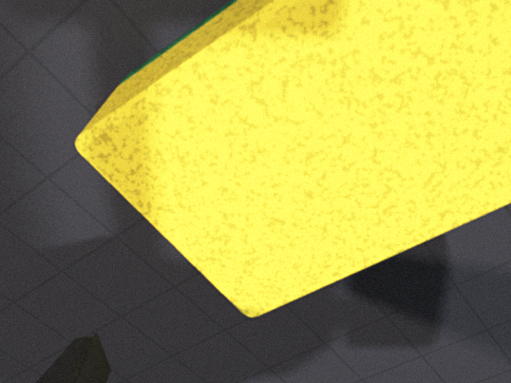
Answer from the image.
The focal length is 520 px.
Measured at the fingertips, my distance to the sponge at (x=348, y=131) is 51 millimetres.
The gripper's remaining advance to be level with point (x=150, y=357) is 53 millimetres.
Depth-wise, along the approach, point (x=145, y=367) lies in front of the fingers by 53 millimetres.
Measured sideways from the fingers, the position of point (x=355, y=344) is 17 millimetres right.
